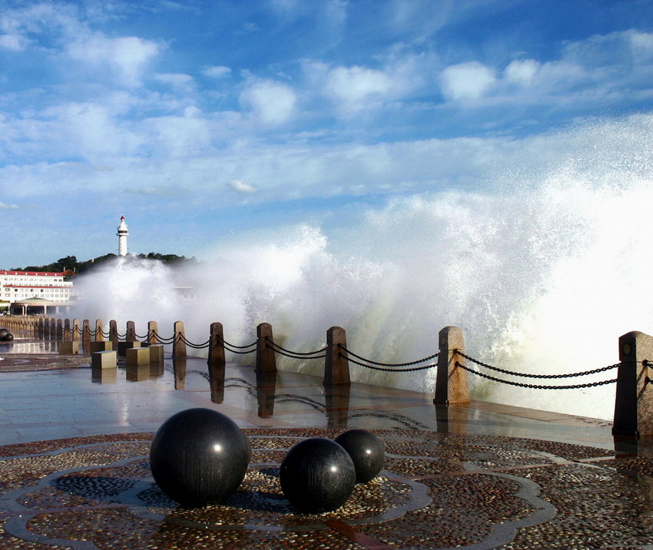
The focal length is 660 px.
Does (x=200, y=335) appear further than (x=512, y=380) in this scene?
Yes

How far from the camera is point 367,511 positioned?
492 cm

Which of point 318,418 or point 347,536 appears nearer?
point 347,536

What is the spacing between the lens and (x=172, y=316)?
40.3 metres

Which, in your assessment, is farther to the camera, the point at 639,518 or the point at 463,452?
the point at 463,452

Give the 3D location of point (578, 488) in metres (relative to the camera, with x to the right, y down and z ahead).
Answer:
(2.20, 1.86, 5.76)

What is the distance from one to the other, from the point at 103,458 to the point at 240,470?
2.54m

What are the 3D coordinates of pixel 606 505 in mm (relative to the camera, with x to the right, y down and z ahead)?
(2213, 1825, 5203)

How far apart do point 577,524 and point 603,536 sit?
26 cm

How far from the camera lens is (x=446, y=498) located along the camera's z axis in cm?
534

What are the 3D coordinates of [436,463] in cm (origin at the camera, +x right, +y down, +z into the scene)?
(112, 192, 669)

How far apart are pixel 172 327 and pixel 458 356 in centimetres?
2844

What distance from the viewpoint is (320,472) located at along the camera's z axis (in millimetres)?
4742

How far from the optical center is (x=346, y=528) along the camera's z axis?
4527 mm

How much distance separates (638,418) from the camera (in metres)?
8.39

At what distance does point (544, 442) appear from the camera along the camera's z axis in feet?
25.9

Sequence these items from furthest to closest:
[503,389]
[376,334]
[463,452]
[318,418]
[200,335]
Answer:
[200,335] → [376,334] → [503,389] → [318,418] → [463,452]

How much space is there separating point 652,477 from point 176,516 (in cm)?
441

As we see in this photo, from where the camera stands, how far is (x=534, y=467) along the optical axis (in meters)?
6.55

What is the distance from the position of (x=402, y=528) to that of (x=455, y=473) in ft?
6.01

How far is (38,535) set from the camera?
4.39 metres

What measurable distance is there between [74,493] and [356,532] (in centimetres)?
249

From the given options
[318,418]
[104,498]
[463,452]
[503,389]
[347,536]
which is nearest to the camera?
[347,536]
